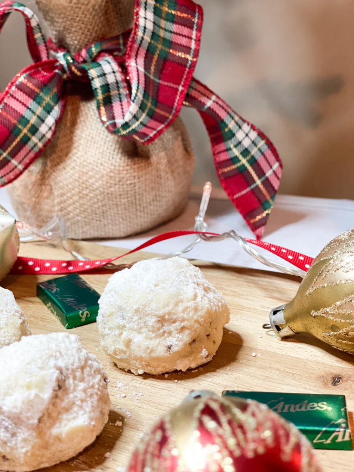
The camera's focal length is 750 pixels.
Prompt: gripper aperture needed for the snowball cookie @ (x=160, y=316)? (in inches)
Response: It measures about 1.8 inches.

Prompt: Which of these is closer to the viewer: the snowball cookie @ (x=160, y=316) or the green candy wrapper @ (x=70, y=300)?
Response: The nearer one is the snowball cookie.

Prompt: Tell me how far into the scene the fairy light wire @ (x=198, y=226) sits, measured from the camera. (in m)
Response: 0.347 metres.

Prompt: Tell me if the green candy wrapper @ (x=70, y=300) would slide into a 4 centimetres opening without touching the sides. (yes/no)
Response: Yes.

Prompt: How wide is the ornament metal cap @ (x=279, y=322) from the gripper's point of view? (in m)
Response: I'd estimate 0.011 metres.

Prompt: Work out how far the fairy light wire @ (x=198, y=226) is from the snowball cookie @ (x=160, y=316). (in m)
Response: That's roughly 0.099 metres.

